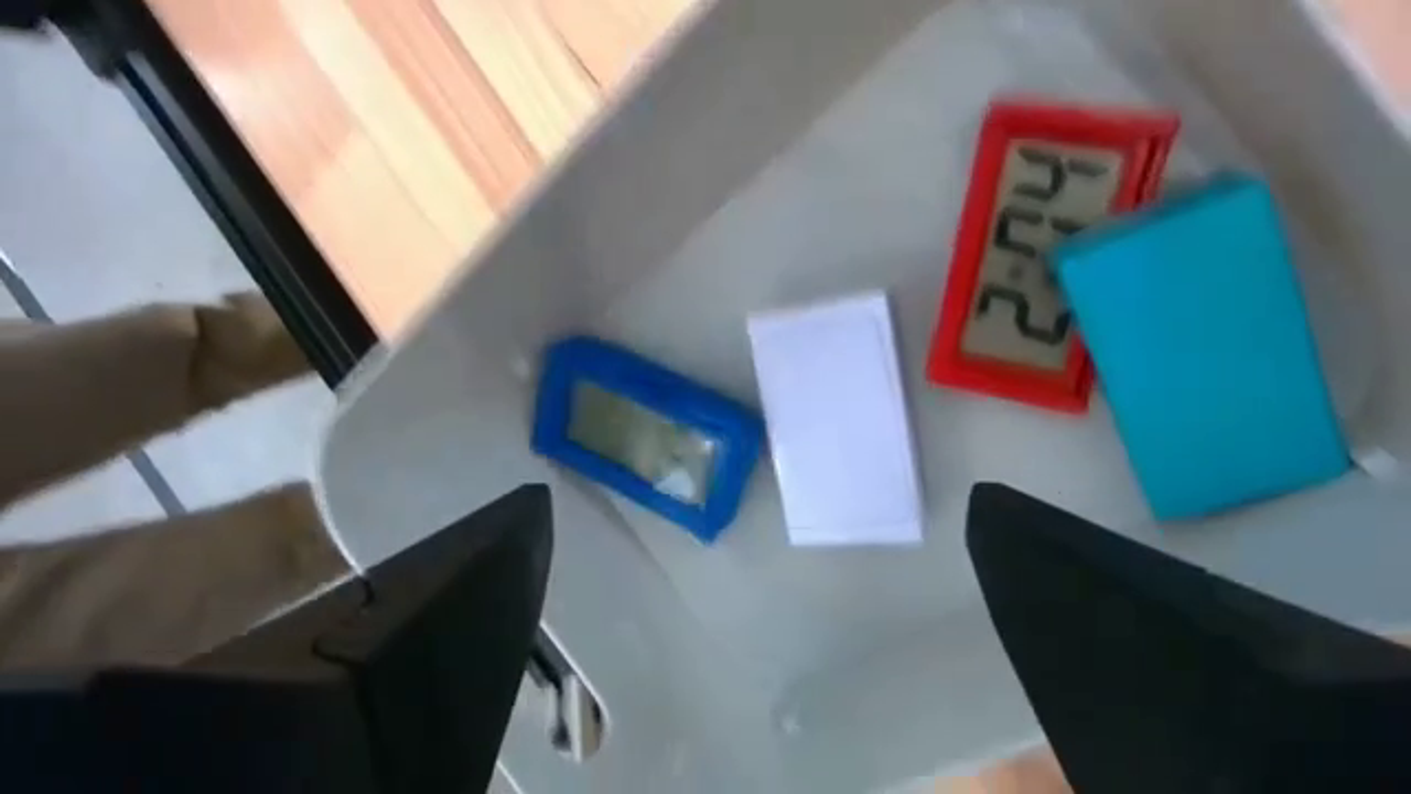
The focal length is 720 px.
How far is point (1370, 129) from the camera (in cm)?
10.6
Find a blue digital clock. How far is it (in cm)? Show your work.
Location: (640, 428)
Edge pixels: (541, 382), (744, 483)
Span in the image = √((744 - 541)² + (483 - 382)²) = 227 px
Physical span ≈ 6.5 cm
Depth = focal length × physical span / span in the image = 720 × 6.5 / 227 = 20.6 cm
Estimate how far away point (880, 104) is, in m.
0.17
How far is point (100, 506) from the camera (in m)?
1.81
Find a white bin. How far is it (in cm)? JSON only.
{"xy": [796, 669], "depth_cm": 20.8}
